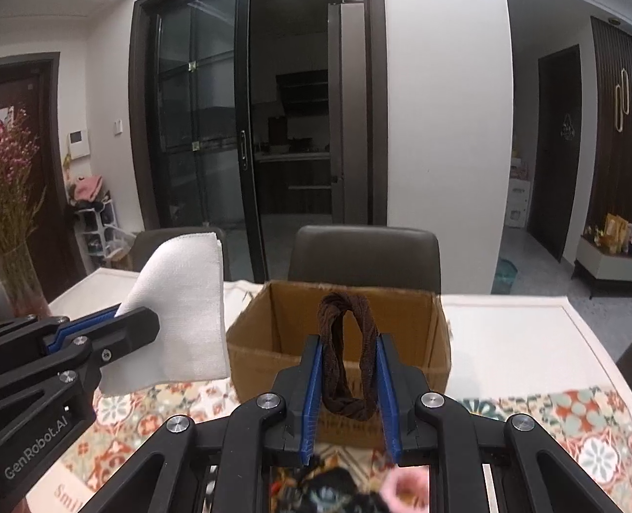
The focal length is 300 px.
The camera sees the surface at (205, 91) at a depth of 147.0 centimetres.
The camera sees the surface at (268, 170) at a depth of 348.1 centimetres.
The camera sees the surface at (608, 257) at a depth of 140.5 centimetres.
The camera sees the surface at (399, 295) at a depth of 37.3 centimetres.
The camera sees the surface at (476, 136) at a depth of 114.1 centimetres.
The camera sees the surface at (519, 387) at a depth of 35.3 centimetres.
